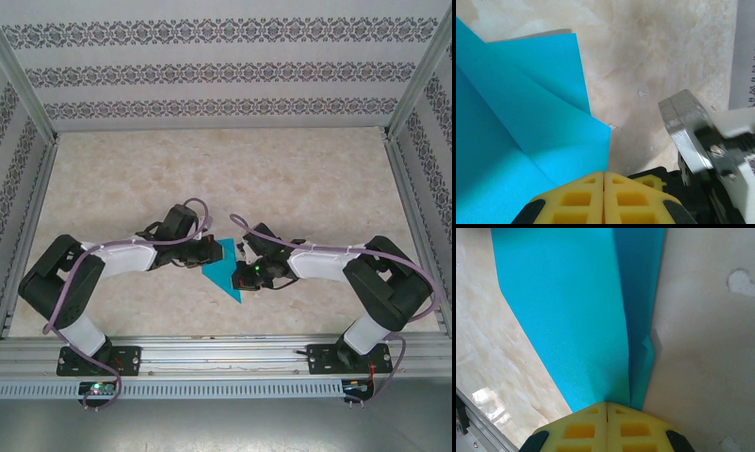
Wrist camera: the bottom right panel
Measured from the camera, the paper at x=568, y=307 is 3 inches away.
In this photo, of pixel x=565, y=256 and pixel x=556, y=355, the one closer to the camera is pixel x=565, y=256.
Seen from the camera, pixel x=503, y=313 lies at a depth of 5 inches.
